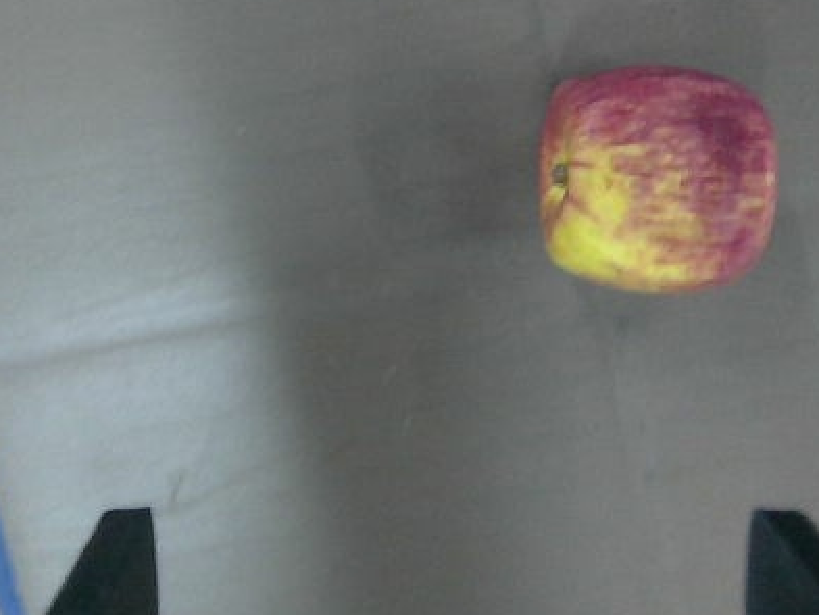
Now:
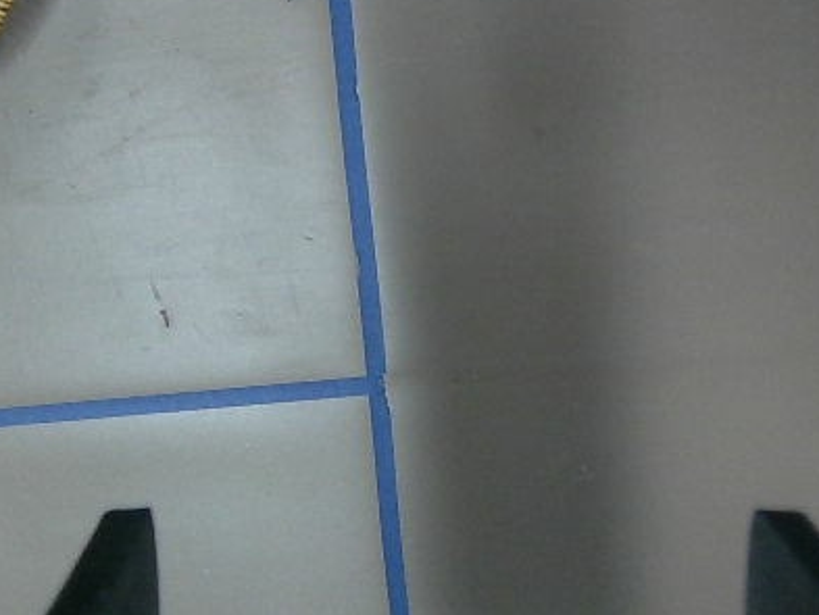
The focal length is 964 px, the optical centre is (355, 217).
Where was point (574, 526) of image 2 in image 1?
out of view
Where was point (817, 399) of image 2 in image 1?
out of view
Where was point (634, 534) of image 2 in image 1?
out of view
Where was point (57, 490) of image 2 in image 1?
out of view
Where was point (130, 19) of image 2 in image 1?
out of view
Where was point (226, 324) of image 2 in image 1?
out of view
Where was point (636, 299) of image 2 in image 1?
out of view
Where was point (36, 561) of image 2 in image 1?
out of view
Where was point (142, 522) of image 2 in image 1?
on the gripper
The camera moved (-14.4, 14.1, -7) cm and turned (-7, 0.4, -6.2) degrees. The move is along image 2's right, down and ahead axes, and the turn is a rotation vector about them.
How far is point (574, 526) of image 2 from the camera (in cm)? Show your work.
In image 1: out of view, so can't triangulate
Depth ≈ 49.2 cm
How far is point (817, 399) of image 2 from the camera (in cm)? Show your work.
In image 1: out of view, so can't triangulate
Depth ≈ 47.2 cm
